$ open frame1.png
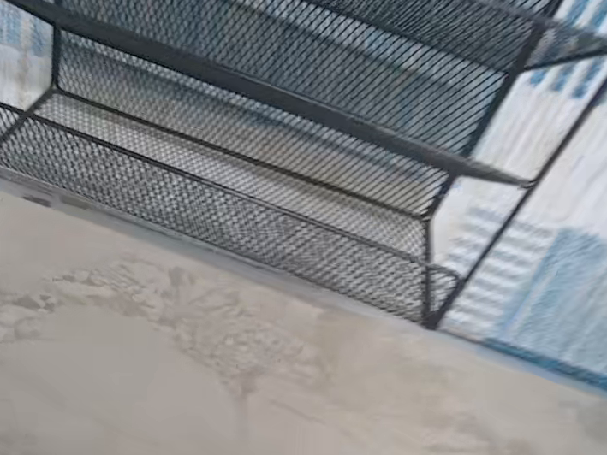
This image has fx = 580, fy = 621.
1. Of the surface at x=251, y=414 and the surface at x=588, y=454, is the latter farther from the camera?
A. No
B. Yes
B
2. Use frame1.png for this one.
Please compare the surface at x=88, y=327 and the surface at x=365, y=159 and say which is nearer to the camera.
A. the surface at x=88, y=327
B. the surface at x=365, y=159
A
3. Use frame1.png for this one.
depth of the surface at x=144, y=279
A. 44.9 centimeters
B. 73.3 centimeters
A
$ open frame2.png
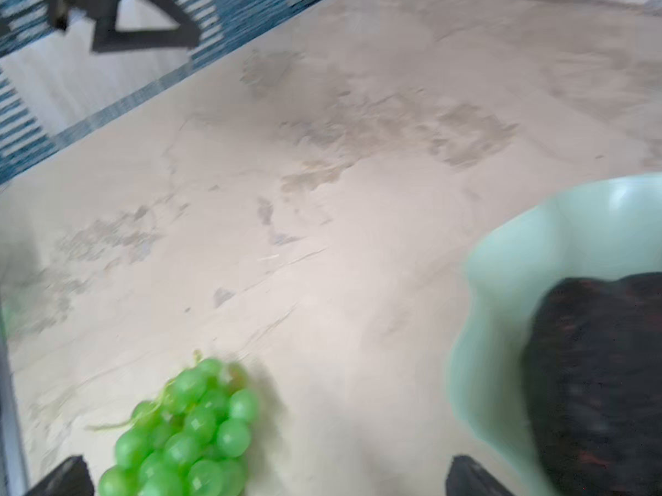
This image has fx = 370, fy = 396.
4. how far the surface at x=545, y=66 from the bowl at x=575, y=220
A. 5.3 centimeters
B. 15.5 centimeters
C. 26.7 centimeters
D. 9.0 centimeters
C
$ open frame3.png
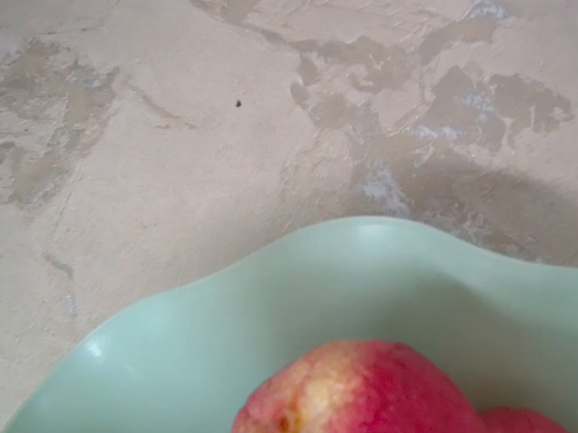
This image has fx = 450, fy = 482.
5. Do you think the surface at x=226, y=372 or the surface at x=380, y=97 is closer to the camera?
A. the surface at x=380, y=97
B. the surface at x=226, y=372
B
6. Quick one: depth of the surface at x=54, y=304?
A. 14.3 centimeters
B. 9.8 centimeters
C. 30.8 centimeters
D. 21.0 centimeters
D
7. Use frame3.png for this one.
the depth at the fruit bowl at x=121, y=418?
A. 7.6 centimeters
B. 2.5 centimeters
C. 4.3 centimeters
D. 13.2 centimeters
D
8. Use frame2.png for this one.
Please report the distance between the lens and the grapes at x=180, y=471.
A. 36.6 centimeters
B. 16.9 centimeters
B
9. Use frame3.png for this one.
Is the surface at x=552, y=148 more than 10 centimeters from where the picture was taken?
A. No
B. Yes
B
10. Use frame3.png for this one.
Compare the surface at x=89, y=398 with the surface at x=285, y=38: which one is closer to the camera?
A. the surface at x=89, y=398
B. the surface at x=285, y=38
A
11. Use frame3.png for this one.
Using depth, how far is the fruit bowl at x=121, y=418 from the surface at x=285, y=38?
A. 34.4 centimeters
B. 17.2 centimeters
B
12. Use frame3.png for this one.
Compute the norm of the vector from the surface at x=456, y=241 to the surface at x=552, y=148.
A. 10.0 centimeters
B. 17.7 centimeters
A
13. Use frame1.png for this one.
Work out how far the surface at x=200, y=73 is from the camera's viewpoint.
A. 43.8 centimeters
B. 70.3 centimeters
A
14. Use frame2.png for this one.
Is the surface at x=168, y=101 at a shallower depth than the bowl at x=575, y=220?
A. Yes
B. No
B
